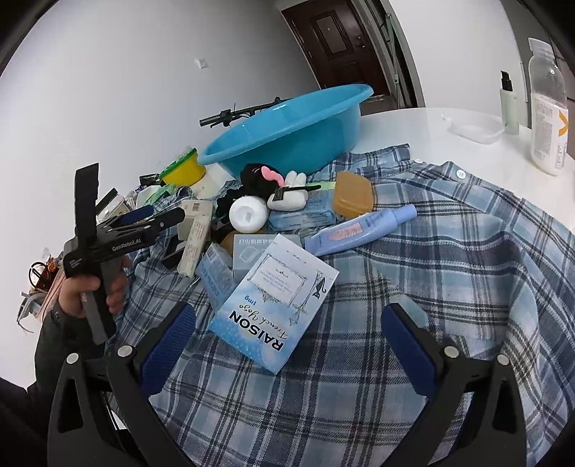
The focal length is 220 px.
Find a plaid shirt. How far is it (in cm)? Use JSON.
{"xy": [431, 287], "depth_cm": 13.7}
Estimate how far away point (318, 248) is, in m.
0.20
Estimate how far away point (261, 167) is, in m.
0.23
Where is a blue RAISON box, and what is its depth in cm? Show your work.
Location: (277, 302)
Edges: (240, 280), (309, 325)
Size in pixels = √((309 - 240)² + (325 - 280)²) = 82 px
Real size ≈ 5.5 cm
Depth = focal length × real size / size in pixels = 220 × 5.5 / 82 = 14.8 cm
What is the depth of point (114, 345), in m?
0.24
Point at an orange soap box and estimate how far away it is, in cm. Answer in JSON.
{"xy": [352, 194], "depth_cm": 21.7}
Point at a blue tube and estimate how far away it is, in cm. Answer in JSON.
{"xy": [359, 230], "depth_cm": 19.0}
